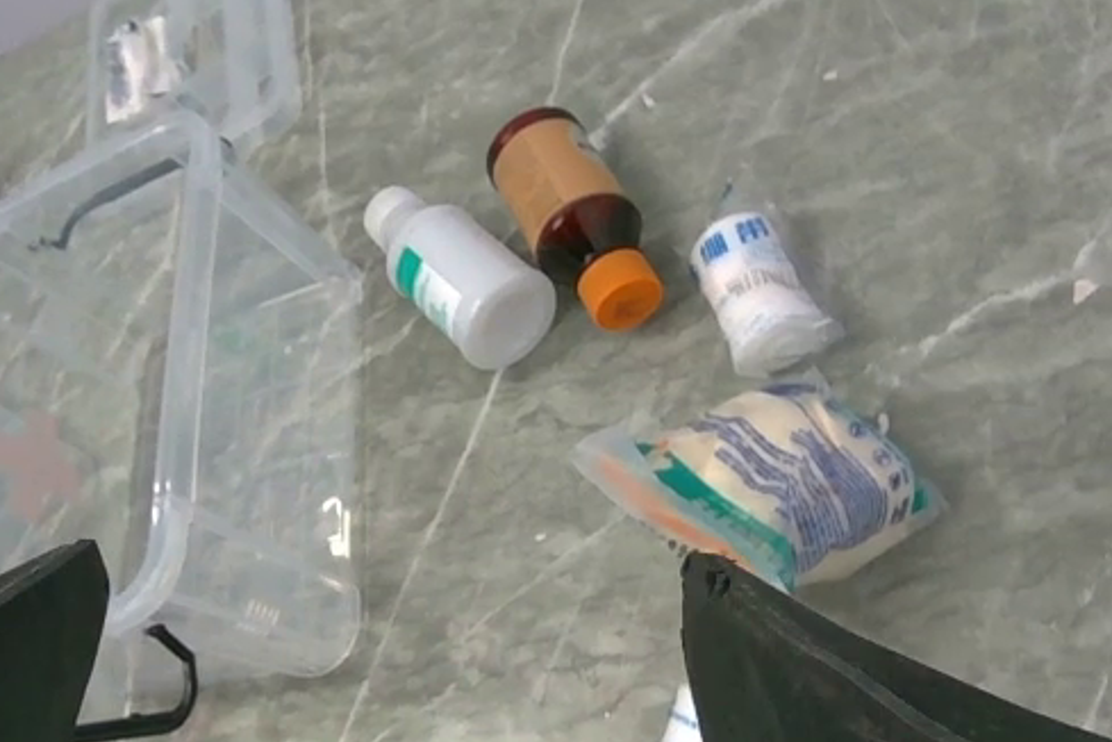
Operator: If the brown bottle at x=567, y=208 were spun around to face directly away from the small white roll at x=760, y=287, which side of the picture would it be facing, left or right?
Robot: left
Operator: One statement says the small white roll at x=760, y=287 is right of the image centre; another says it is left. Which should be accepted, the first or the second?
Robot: the first
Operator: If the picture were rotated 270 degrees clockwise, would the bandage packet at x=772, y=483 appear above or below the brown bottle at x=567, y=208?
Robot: above
